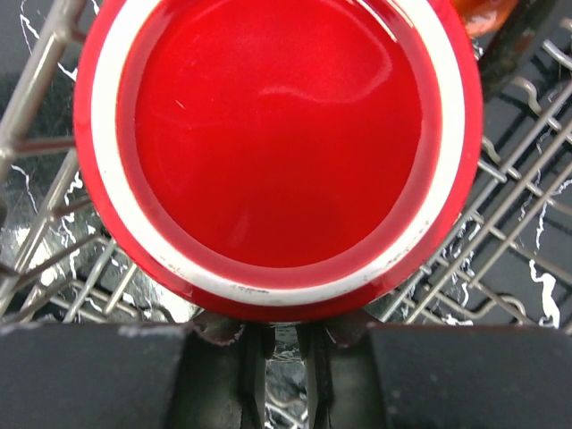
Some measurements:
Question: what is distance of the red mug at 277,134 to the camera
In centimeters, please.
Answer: Roughly 7 cm

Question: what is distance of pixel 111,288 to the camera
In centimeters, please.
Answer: Roughly 18 cm

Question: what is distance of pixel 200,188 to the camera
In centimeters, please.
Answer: Roughly 7 cm

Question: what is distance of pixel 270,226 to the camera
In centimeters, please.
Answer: Roughly 7 cm

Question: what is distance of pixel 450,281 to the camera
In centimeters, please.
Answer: Roughly 20 cm

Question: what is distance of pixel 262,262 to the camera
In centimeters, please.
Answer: Roughly 7 cm

